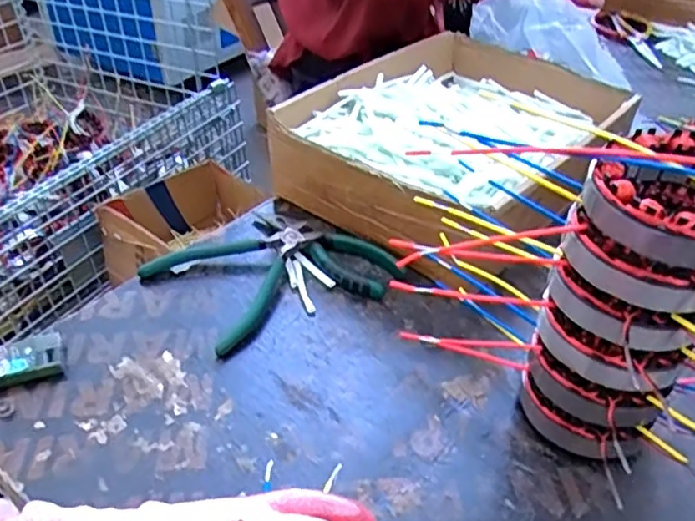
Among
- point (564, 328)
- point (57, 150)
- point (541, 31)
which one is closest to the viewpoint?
point (564, 328)

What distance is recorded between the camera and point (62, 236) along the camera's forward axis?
1.05 metres

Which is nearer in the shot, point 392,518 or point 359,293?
point 392,518

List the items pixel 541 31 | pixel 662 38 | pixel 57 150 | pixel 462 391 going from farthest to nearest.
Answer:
pixel 57 150
pixel 662 38
pixel 541 31
pixel 462 391

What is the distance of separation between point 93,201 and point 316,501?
94.5 centimetres

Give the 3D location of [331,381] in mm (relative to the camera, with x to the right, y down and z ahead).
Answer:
(-12, 86, 450)

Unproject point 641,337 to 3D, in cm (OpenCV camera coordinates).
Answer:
(15.4, 4.0, 32.8)

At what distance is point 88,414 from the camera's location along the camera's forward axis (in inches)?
16.50

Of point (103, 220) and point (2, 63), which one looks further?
point (2, 63)

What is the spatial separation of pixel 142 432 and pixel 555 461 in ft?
0.88

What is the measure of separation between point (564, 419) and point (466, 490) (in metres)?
0.08

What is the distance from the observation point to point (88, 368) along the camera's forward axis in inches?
17.70

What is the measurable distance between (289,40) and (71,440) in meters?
0.81

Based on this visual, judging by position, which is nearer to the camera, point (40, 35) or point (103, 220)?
point (103, 220)

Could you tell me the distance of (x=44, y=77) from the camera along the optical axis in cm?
161.1

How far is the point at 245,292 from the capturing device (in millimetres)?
514

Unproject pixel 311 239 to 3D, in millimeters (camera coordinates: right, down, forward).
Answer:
(-31, -18, 544)

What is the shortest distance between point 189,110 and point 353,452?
3.219 feet

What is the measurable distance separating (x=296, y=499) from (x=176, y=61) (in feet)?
4.34

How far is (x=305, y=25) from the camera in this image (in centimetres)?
101.2

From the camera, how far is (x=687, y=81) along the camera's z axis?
2.932ft

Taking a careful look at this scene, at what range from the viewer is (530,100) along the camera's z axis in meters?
0.72

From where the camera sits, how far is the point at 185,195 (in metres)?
1.17
